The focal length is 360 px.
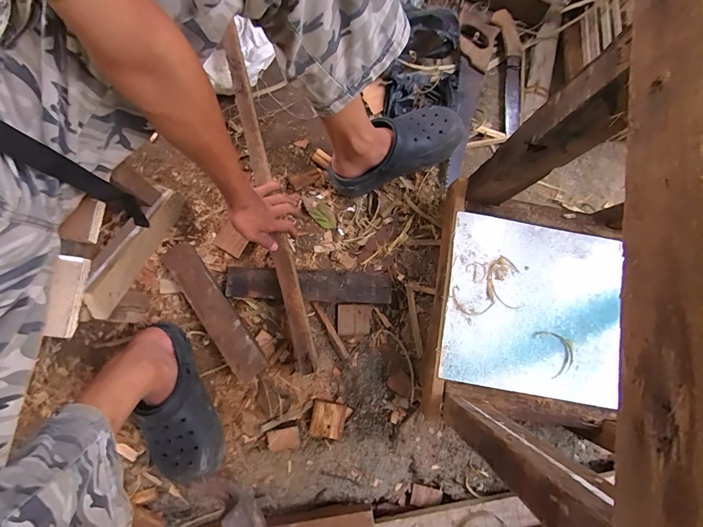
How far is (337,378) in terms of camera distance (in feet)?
2.350

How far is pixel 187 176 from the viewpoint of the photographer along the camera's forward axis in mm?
769

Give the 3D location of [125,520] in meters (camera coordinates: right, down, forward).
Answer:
(-0.290, 0.330, 0.464)

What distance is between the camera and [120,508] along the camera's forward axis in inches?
18.12

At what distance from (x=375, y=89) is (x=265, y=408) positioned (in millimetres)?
683

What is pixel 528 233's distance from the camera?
635 mm

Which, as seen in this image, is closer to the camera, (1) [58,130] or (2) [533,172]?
(1) [58,130]

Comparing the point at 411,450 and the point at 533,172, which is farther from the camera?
the point at 411,450

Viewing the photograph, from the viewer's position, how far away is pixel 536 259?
2.060 feet

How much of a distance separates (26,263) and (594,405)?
79.4 cm

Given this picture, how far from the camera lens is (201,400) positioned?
63.0 cm

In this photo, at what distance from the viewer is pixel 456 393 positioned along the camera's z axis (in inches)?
22.88

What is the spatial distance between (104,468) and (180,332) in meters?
0.254

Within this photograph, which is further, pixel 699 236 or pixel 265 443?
pixel 265 443

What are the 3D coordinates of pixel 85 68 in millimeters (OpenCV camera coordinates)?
(-251, -184, 342)

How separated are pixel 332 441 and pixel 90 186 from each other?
22.13 inches

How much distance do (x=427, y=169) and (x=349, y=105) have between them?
250 mm

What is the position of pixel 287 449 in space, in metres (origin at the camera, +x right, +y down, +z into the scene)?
(-0.117, 0.340, 0.661)

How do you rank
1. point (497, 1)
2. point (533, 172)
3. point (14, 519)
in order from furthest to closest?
point (497, 1)
point (533, 172)
point (14, 519)

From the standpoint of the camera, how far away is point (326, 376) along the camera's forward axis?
708 mm

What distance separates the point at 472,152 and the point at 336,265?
14.99 inches

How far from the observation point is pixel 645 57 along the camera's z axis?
0.245 m

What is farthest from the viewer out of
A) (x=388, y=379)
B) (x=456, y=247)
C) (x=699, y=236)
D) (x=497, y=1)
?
(x=497, y=1)
